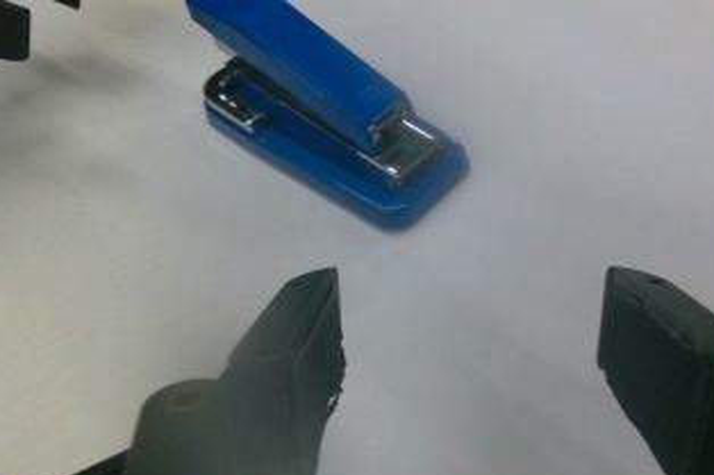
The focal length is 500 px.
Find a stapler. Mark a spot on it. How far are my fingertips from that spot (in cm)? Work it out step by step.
Where the fingertips would meet: at (465, 301), depth ≈ 11.2 cm
Stapler: at (301, 103), depth ≈ 20.4 cm
Ahead = object depth - fingertip depth = 20.4 - 11.2 = 9.2 cm
Right of the fingertips ≈ -6.1 cm
Down from the fingertips ≈ -7.6 cm
Total distance = √(ahead² + right² + down²) = √(9.2² + (-6.1)² + (-7.6)²) = 13.4 cm
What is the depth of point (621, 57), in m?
0.235
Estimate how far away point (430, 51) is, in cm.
25.7
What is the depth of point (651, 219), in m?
0.183
